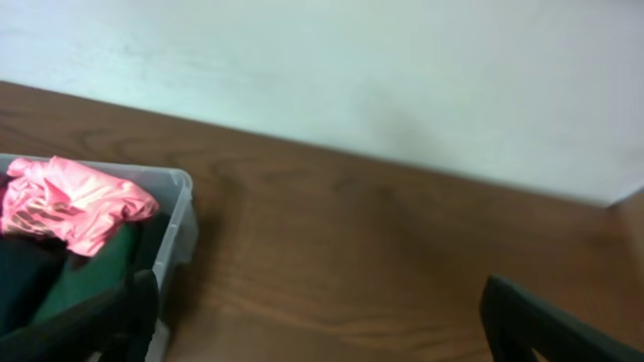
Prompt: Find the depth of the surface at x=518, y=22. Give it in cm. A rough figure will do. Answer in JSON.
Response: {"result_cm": 43}

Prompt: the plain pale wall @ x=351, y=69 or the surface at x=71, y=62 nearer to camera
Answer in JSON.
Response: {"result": "plain pale wall @ x=351, y=69"}

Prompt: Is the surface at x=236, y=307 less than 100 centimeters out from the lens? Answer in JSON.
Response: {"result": true}

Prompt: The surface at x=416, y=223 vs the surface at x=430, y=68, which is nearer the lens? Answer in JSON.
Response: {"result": "surface at x=430, y=68"}

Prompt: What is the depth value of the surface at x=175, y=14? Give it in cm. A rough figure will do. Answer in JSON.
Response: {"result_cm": 52}

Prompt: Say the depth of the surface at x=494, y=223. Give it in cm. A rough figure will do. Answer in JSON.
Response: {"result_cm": 60}

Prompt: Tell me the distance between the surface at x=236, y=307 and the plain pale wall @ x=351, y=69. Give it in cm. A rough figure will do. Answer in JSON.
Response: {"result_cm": 41}

